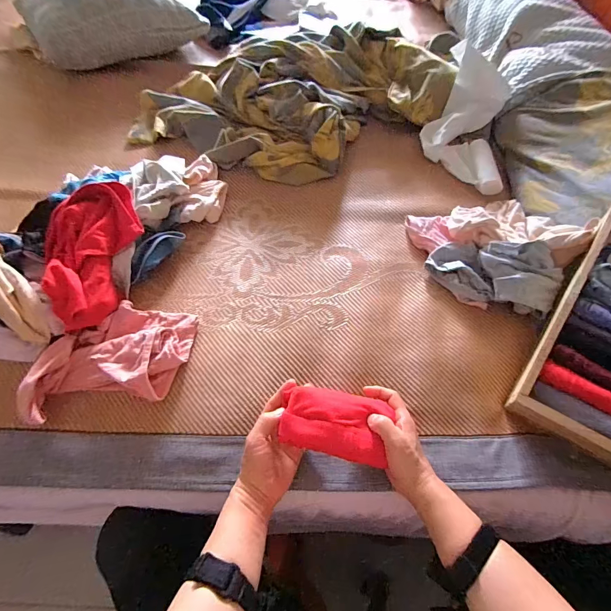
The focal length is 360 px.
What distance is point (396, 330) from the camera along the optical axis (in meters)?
0.571

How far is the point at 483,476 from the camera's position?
18.28 inches

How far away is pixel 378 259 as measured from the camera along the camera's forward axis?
0.649m

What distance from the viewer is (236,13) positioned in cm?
104.2

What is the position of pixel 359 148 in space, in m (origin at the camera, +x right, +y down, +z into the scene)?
(0.120, -0.347, 0.779)

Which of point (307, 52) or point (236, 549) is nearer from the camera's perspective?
point (236, 549)

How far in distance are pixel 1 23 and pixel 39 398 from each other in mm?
1268

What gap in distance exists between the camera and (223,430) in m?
0.513

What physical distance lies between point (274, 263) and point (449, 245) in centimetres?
31.6

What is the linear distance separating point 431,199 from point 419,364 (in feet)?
1.210

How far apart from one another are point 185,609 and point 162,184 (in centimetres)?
60.8

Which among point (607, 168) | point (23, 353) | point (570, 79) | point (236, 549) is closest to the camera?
point (236, 549)

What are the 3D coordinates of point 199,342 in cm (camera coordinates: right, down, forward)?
(-16.2, 5.6, 56.3)

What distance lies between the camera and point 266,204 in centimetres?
72.2

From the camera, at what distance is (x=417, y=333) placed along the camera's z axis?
56.8 cm

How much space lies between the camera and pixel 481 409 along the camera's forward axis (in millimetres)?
508

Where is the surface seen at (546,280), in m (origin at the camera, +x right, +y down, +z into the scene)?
(0.386, -0.040, 0.545)

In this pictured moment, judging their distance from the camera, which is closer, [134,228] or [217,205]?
[134,228]

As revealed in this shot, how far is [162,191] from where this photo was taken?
0.660 meters

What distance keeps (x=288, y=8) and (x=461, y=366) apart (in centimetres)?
116.9

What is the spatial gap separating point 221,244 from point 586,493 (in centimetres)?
67.6

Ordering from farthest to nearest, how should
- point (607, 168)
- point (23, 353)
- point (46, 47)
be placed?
point (46, 47) → point (607, 168) → point (23, 353)

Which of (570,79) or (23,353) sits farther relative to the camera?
(570,79)
